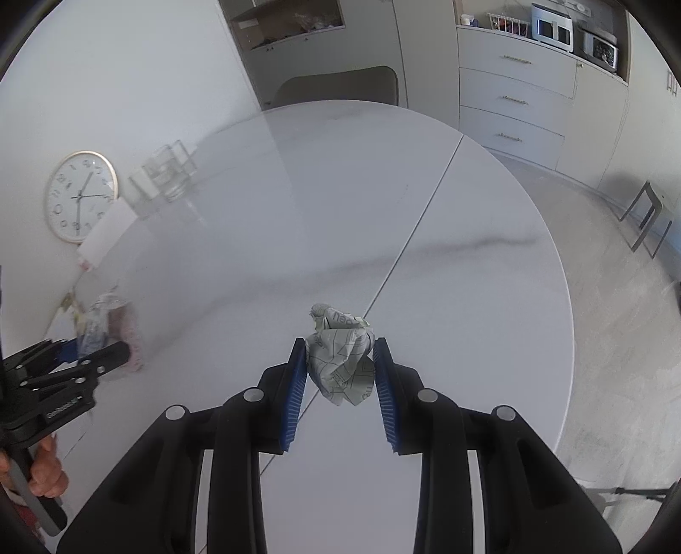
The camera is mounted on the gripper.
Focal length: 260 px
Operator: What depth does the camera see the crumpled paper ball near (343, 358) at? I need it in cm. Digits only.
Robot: 10.7
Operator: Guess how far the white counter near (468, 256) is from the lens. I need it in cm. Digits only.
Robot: 28.2
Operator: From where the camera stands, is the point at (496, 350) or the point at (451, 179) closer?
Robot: point at (496, 350)
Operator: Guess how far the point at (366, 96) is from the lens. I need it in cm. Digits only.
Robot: 61.7
